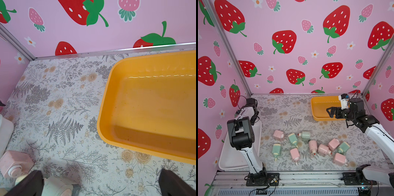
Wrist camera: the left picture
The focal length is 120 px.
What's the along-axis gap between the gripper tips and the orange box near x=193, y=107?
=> In the gripper's forward direction, the gap from the tips to the orange box near x=193, y=107 measures 0.226 m.
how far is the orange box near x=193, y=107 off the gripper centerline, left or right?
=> The off-center distance of the orange box near x=193, y=107 from the gripper centerline is 0.238 m to the right.
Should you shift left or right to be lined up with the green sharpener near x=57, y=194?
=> With the gripper as reference, the green sharpener near x=57, y=194 sits to the left.
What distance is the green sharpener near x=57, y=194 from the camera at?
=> Looking through the camera, the green sharpener near x=57, y=194 is about 0.270 m away.
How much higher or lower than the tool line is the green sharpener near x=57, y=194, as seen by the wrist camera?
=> The TCP, moving up or down in the tool frame to center on the green sharpener near x=57, y=194, needs to go 0.190 m down.
